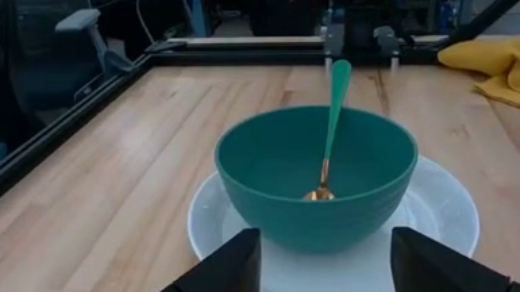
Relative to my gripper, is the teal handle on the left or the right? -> right
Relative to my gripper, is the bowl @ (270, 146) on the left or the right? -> left
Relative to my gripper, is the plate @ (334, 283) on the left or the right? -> right
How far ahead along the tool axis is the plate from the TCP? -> 0.167 metres
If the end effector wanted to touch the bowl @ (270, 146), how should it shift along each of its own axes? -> left by 0.029 metres; down by 0.048 metres; forward by 0.268 metres
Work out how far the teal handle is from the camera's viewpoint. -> 0.382 metres
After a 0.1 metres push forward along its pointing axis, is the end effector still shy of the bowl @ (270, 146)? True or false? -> true
